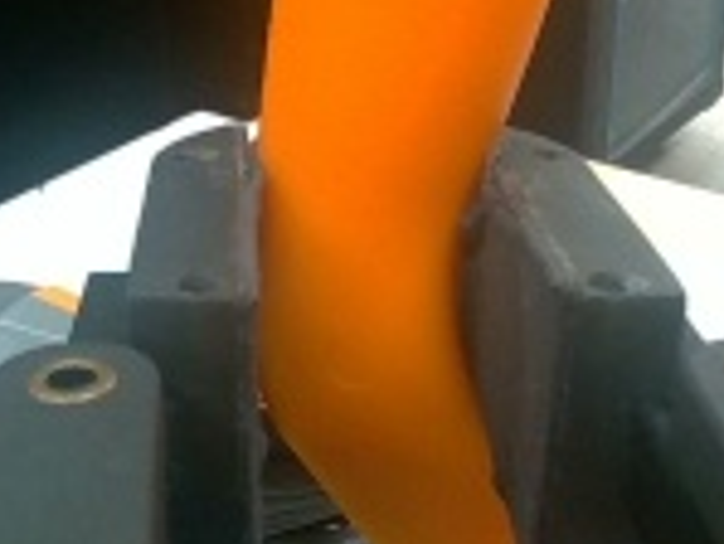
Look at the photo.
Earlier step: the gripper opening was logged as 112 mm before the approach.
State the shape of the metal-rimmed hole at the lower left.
The hole is round, appearing as an oval from this angle.
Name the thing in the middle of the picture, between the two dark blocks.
It is a smooth, bent orange object.
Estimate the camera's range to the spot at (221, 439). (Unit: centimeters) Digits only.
7.8
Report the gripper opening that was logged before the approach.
The logged gripper opening was 112 mm.
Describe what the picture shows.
A close-up view shows two dark gripper jaws on either side of a smooth orange object, with a bright white surface behind them.
